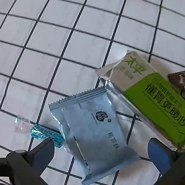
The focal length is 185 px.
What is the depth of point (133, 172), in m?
0.178
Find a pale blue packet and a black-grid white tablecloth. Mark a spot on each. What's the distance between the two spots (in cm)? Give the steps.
Pale blue packet: at (93, 130), depth ≈ 16.6 cm
Black-grid white tablecloth: at (78, 14), depth ≈ 20.4 cm
Offset across the image ≈ 13.1 cm
Depth offset = 20.4 - 16.6 = 3.8 cm
Total distance = √(offset across the image² + depth offset²) = √(13.1² + 3.8²) = 13.6 cm
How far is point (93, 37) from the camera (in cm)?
20.0
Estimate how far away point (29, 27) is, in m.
0.198
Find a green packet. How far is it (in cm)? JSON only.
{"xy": [155, 101], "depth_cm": 17.2}
